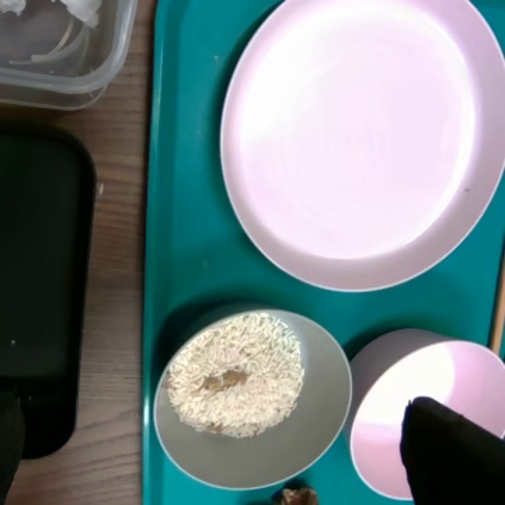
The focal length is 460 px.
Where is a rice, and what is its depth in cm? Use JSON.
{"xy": [236, 369], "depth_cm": 29.2}
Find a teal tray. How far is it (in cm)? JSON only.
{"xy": [208, 271], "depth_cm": 29.0}
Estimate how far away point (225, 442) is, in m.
0.304
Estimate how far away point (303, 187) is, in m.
0.282
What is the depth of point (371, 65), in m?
0.271
